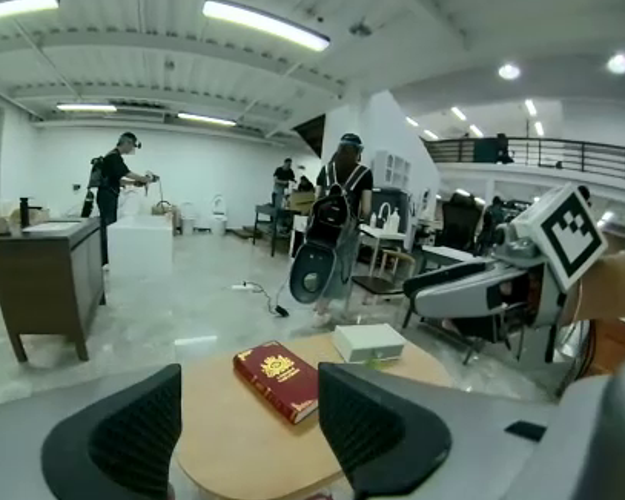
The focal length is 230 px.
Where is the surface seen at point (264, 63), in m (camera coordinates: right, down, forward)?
(-0.471, -2.377, 2.446)

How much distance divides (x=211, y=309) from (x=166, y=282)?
0.757 meters

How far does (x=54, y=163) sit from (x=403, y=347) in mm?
6343

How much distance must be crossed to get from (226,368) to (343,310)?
1849 mm

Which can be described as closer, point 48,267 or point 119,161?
point 48,267

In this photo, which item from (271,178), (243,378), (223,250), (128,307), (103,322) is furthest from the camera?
(271,178)

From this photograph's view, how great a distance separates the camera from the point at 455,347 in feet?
6.356

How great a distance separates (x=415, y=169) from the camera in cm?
484.5

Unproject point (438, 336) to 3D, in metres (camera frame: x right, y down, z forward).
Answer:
(1.220, 0.797, 2.100)

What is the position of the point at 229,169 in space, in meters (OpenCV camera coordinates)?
(-1.925, -1.979, 5.151)

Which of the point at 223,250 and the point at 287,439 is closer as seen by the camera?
the point at 287,439

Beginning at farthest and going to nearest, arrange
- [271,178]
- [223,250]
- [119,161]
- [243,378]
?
[271,178], [223,250], [119,161], [243,378]

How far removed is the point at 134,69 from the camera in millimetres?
2255

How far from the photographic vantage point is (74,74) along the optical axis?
1815 millimetres

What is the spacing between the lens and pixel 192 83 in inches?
117.73

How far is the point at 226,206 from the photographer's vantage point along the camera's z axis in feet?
17.490

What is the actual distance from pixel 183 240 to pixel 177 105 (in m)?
2.860

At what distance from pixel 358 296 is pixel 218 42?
3.524 meters

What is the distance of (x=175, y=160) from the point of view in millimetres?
4433

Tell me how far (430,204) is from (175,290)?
5.702m

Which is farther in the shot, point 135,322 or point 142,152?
point 142,152

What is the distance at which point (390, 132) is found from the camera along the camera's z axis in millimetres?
4138

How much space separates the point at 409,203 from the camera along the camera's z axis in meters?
2.932
